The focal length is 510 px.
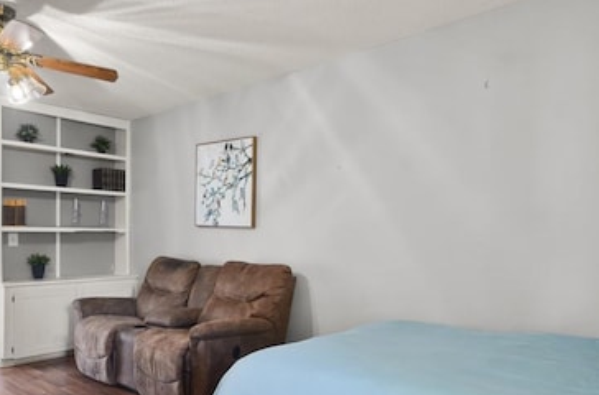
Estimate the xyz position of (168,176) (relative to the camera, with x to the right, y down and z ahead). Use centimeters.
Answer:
(-131, -20, 511)

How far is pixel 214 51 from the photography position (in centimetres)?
358

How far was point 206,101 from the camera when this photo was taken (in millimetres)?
4760

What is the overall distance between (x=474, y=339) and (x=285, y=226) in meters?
1.90

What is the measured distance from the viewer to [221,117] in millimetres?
4593

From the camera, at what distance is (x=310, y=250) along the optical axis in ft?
12.4

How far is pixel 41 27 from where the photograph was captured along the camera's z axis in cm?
312

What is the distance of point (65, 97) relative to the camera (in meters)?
4.77

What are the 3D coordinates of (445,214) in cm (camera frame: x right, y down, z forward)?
(88, 11, 307)

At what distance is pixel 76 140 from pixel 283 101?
261 centimetres

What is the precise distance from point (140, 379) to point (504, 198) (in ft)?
8.98

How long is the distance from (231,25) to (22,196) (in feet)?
10.4

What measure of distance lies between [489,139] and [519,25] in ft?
2.03

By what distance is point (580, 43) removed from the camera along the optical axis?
2.66 m

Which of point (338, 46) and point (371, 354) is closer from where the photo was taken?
point (371, 354)

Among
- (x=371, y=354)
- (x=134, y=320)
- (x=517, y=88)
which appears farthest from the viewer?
(x=134, y=320)

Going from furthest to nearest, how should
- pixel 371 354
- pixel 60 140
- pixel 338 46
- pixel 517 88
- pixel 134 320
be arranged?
pixel 60 140 → pixel 134 320 → pixel 338 46 → pixel 517 88 → pixel 371 354

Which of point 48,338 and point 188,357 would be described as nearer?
point 188,357

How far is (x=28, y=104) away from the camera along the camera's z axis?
4894 millimetres

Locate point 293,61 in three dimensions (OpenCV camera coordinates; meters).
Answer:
(-0.04, -0.97, 3.79)

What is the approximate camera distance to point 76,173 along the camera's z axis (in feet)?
17.7

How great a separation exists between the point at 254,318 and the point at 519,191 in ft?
6.28

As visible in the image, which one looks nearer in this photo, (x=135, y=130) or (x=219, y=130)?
(x=219, y=130)
